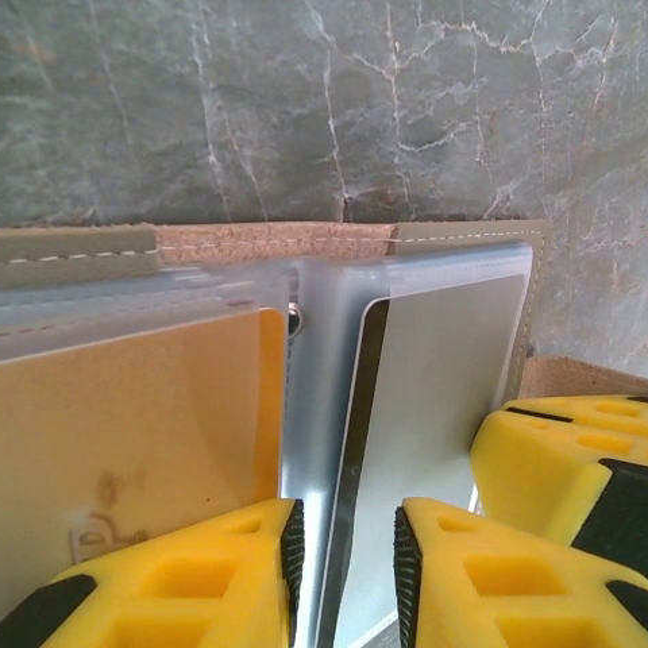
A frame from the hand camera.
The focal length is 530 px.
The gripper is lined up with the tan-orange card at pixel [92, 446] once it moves 0.031 m to the left and 0.031 m up.
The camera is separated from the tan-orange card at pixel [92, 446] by 0.065 m.
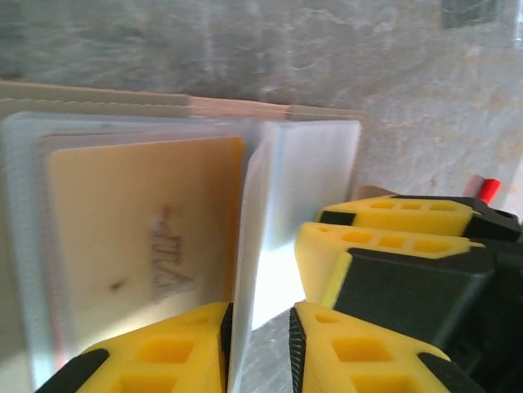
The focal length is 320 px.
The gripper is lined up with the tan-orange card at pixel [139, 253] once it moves 0.036 m to the left and 0.017 m up.
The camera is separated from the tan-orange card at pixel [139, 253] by 0.093 m.
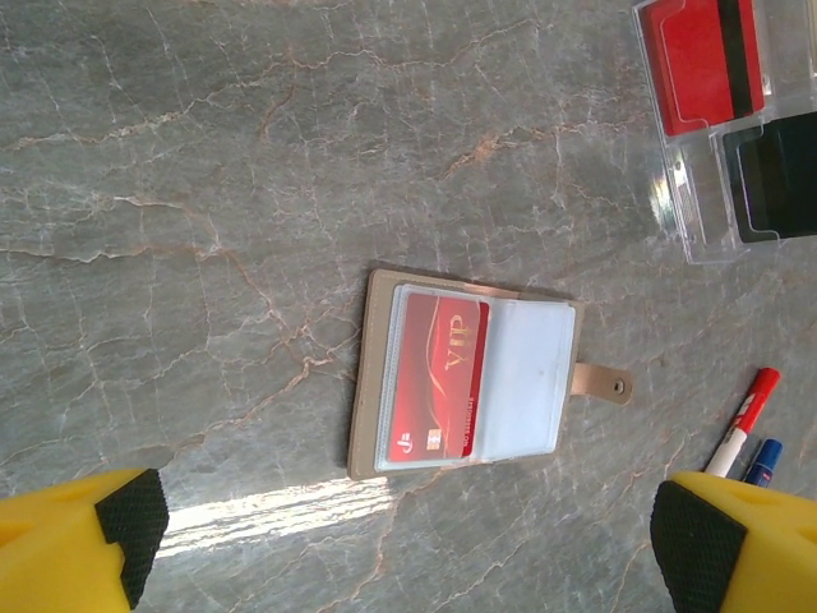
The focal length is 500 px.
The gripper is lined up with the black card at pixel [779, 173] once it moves 0.262 m to the right and 0.004 m up.
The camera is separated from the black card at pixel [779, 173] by 0.354 m.
